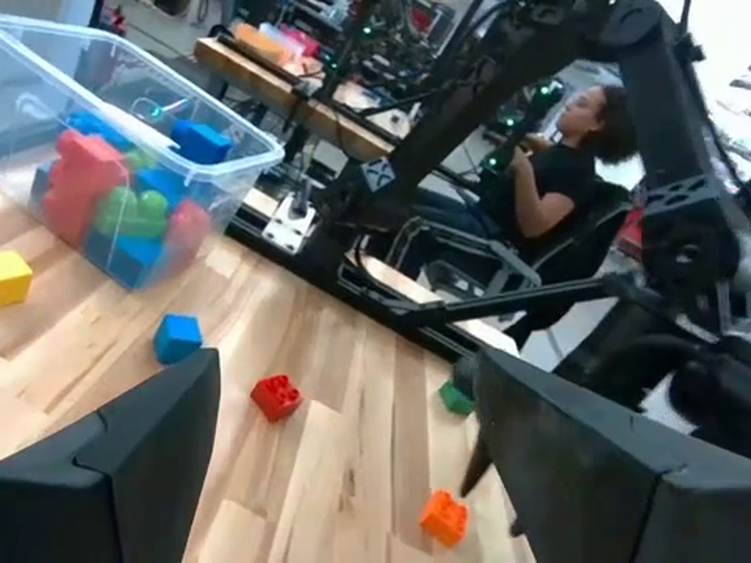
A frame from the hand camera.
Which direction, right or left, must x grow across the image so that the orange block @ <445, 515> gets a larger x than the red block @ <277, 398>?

Right.

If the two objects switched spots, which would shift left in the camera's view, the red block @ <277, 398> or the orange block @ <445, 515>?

The orange block.

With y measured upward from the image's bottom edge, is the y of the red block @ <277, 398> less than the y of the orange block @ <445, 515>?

No.

